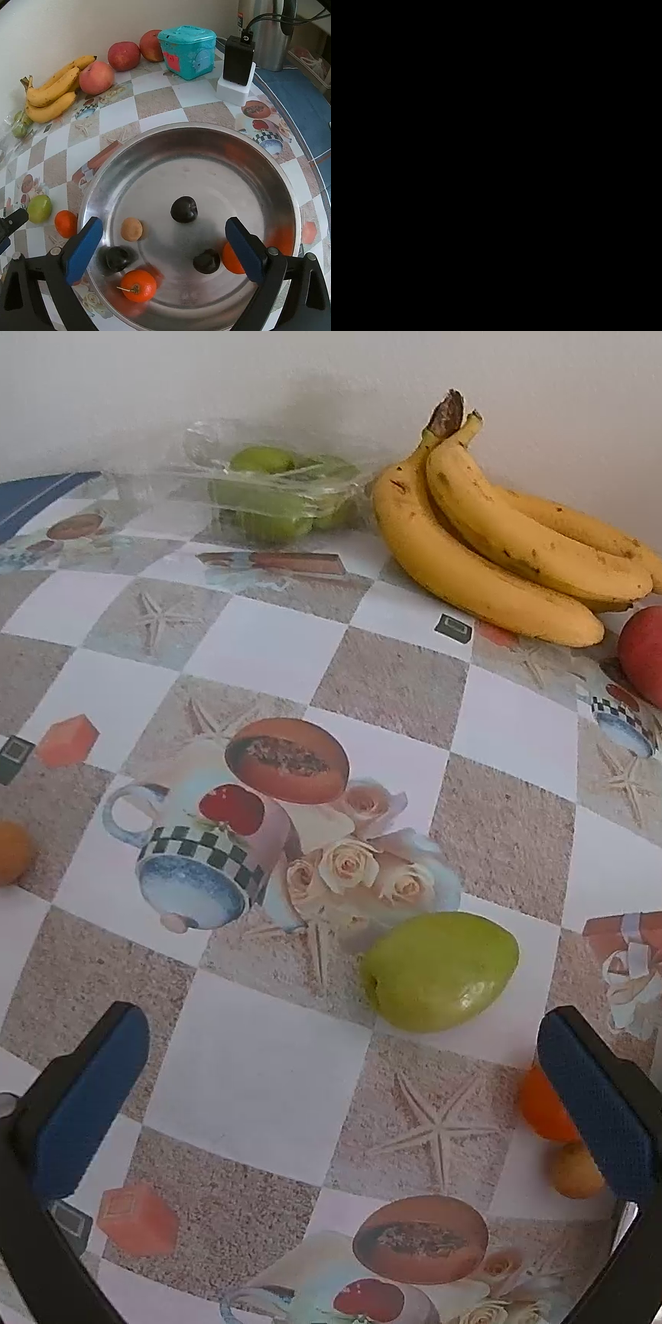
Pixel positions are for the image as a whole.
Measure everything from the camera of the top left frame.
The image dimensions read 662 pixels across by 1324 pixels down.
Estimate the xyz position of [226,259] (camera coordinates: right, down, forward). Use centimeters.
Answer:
(5.7, 8.8, 11.9)

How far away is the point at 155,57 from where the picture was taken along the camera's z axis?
27.6 centimetres

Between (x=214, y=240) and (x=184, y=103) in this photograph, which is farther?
(x=184, y=103)

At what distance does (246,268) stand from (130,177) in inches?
6.01

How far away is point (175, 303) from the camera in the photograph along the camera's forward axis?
121 millimetres

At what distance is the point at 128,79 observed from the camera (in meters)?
0.281

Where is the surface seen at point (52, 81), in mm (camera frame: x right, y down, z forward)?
(-260, -201, 254)

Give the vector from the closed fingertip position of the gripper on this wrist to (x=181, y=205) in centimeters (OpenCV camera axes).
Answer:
(1.7, -0.5, 2.3)

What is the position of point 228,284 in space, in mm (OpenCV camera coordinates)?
(69, 127, 122)

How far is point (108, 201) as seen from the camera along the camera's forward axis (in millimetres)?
172

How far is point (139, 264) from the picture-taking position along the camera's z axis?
14.8 cm

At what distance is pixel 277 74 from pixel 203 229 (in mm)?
351

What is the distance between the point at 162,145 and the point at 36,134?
0.325 m

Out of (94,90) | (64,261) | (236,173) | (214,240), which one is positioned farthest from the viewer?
(94,90)

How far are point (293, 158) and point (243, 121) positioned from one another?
9.2 cm

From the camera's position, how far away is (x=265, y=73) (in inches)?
9.37

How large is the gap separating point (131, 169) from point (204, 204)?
0.094 m

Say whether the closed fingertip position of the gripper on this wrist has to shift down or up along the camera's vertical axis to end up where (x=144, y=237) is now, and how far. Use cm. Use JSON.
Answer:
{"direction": "down", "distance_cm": 3.5}

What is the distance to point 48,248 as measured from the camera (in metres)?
0.169

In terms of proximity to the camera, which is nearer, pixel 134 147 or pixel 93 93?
pixel 134 147

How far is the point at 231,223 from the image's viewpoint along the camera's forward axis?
100 millimetres

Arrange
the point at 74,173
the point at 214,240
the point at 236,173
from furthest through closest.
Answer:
1. the point at 74,173
2. the point at 236,173
3. the point at 214,240

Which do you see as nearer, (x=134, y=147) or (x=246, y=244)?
(x=246, y=244)

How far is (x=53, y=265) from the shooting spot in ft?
0.161

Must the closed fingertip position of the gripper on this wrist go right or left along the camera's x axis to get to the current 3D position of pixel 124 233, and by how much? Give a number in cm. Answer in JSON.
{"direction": "left", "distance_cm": 4.2}

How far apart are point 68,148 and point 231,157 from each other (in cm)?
25.1

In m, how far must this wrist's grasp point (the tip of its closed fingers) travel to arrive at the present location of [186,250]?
0.056
